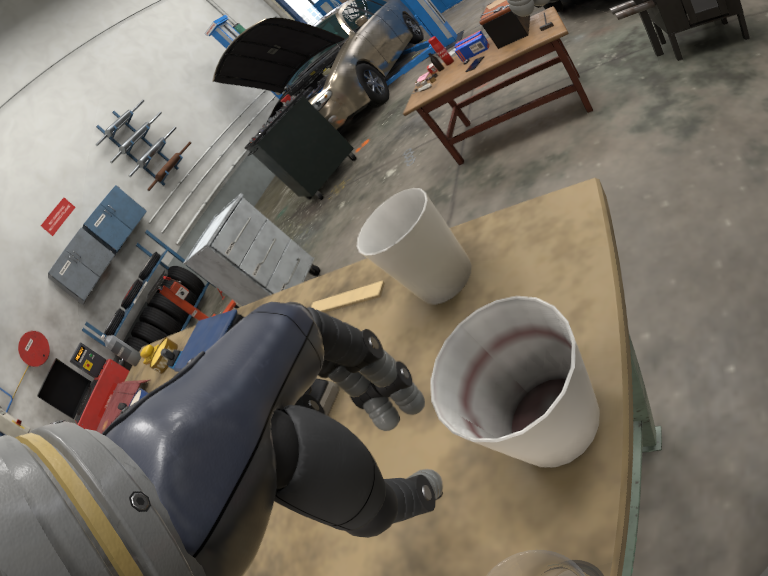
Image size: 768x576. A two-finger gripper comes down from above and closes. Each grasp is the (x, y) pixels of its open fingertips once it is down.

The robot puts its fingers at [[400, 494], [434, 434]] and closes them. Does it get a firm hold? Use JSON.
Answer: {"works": false, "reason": "misses"}

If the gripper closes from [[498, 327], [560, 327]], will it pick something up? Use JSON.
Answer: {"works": false, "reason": "finger_hits_object"}

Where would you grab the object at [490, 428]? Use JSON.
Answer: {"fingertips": [[481, 495], [523, 407]]}

